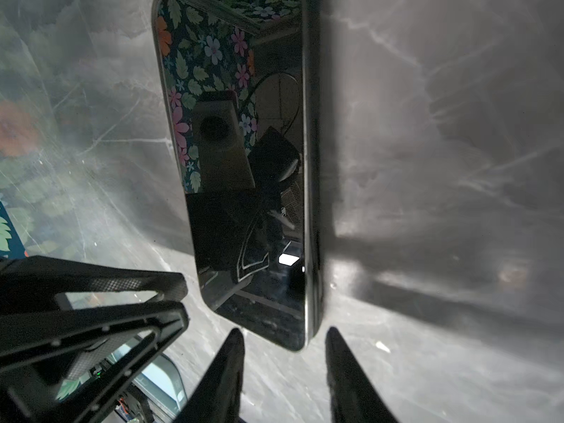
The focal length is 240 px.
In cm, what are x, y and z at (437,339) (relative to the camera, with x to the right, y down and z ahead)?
(6.1, 4.7, 9.4)

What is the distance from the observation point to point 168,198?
0.15 m

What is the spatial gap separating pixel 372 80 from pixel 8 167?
487 millimetres

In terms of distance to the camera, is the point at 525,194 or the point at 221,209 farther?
the point at 221,209

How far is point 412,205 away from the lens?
0.267 feet

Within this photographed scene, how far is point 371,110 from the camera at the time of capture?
0.08 meters

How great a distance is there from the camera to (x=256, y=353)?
0.16m

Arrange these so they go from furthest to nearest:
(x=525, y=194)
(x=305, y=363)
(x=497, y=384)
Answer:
(x=305, y=363)
(x=497, y=384)
(x=525, y=194)

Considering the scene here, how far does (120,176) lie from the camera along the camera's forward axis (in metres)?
0.18

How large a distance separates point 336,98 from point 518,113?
0.05 m

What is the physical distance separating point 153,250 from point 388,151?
7.20 inches

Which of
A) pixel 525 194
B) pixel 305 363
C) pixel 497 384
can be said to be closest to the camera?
pixel 525 194

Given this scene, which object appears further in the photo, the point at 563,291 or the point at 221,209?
the point at 221,209

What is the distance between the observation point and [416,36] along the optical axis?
2.56 inches

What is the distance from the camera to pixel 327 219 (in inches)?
3.93

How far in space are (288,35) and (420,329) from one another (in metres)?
0.12

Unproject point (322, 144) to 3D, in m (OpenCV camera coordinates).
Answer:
(0.016, -0.024, 0.089)

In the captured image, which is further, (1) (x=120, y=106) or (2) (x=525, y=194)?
(1) (x=120, y=106)

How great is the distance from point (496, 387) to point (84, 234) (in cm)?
34.6

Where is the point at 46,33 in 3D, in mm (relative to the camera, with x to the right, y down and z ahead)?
(-166, -117, 163)

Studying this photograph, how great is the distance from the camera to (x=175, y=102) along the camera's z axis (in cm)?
9.4

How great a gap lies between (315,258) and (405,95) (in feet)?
0.21

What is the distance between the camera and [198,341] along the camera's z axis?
203 mm
